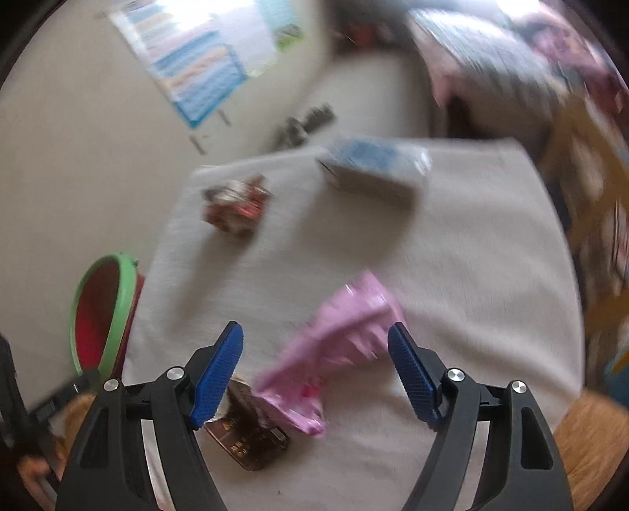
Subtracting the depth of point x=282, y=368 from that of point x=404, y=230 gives 7 centimeters.
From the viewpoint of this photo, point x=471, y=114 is 37 centimeters away.
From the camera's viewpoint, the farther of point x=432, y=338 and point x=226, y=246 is point x=226, y=246.
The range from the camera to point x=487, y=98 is 31 centimeters.
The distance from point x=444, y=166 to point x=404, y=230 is 11 centimeters.
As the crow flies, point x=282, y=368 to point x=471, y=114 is 59 centimeters.
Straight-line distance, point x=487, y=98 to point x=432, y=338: 50 centimeters.
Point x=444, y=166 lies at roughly 24 centimeters from the camera.
